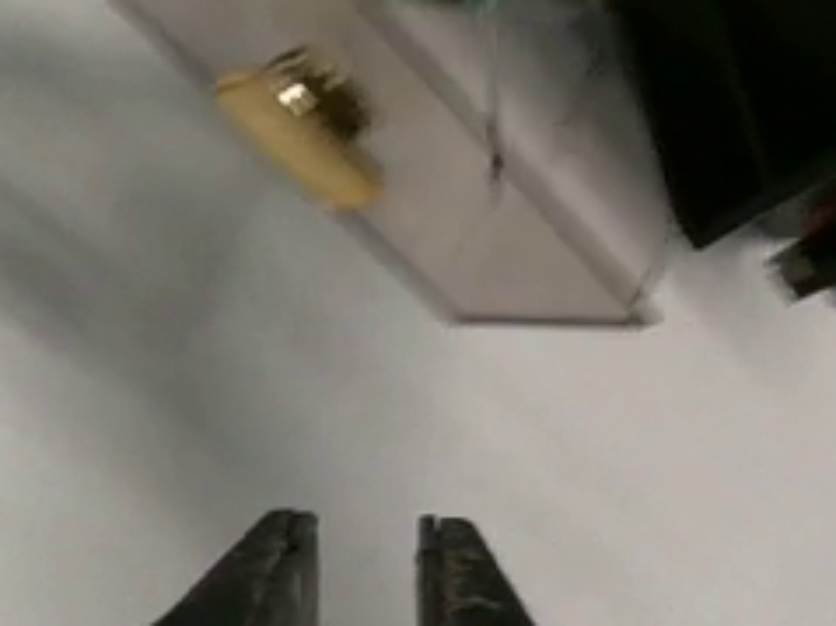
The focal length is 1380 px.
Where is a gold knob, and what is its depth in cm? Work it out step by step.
Location: (295, 106)
Endpoints: (259, 70), (380, 191)
Size in pixels = √((380 − 259)² + (191 − 70)²) = 171 px
Physical size ≈ 3.4 cm
Depth = focal length × physical size ÷ size in pixels = 1380 × 3.4 ÷ 171 = 27.4 cm
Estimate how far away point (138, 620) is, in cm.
37.4
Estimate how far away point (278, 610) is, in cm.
11.4
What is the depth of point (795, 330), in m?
0.579
